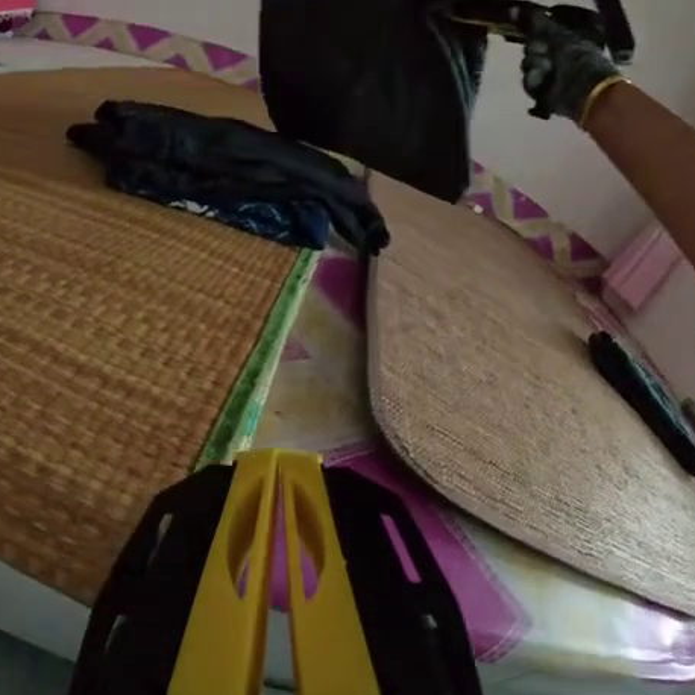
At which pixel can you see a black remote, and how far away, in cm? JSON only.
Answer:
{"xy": [645, 398], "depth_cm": 88.0}

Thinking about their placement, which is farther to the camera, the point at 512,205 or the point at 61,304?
the point at 512,205

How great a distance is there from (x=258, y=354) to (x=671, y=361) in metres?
2.082

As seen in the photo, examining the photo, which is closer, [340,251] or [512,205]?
[340,251]

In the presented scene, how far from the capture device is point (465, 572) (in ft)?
0.955

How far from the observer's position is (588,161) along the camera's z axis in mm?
1996

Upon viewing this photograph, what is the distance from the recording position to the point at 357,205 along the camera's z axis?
0.628m

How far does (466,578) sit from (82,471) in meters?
0.278

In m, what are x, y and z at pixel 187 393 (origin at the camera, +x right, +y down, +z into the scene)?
(-0.109, 0.029, 0.278)

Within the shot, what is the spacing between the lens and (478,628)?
0.256 metres

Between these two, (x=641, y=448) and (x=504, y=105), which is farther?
(x=504, y=105)

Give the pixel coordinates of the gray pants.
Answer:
(364, 64)

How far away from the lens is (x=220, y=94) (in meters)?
1.458

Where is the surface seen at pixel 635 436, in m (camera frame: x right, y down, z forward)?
(0.584, 0.145, 0.752)

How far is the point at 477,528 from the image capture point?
0.334 metres

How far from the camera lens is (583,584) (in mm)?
356

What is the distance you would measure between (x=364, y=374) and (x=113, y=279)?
25.3cm

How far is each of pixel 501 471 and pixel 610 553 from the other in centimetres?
19.2

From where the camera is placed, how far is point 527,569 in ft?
1.081
